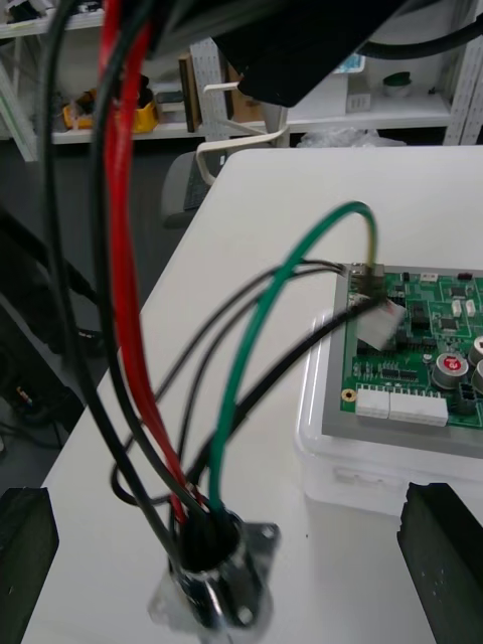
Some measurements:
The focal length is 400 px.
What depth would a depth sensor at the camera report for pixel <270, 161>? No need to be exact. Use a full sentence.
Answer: Pixel <270, 161> lies at roughly 85 cm from the camera.
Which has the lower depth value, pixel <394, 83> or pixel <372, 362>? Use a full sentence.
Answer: Of pixel <394, 83> and pixel <372, 362>, the camera is closer to pixel <372, 362>.
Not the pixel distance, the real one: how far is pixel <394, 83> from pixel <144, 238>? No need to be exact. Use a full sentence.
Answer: The real-world distance between pixel <394, 83> and pixel <144, 238> is approximately 173 cm.
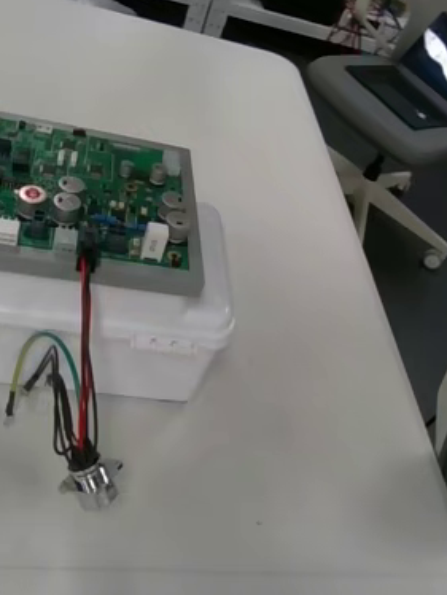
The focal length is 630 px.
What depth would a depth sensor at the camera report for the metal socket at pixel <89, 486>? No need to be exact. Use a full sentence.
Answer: The metal socket at pixel <89, 486> lies at roughly 42 cm from the camera.
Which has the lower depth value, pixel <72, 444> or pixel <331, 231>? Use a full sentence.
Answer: Of pixel <72, 444> and pixel <331, 231>, the camera is closer to pixel <72, 444>.
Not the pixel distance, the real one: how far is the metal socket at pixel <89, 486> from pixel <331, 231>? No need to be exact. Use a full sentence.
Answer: The real-world distance between the metal socket at pixel <89, 486> and pixel <331, 231> is approximately 47 cm.
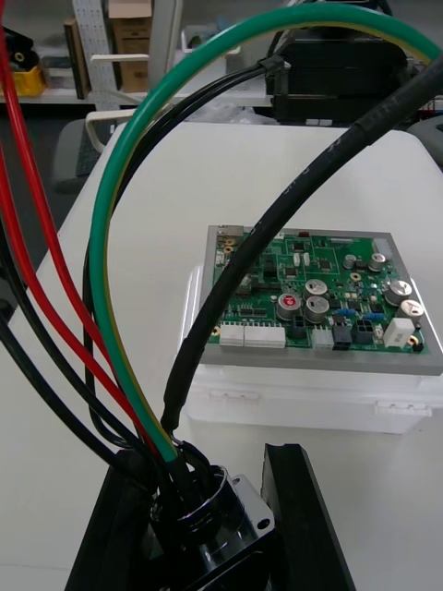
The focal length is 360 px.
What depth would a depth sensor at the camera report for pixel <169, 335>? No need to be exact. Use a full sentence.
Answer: Pixel <169, 335> lies at roughly 46 cm from the camera.
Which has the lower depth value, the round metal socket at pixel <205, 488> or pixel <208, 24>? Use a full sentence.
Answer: Of the round metal socket at pixel <205, 488> and pixel <208, 24>, the camera is closer to the round metal socket at pixel <205, 488>.
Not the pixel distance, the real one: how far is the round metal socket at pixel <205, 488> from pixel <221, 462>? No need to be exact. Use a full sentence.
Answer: The real-world distance between the round metal socket at pixel <205, 488> and pixel <221, 462> is approximately 30 cm.
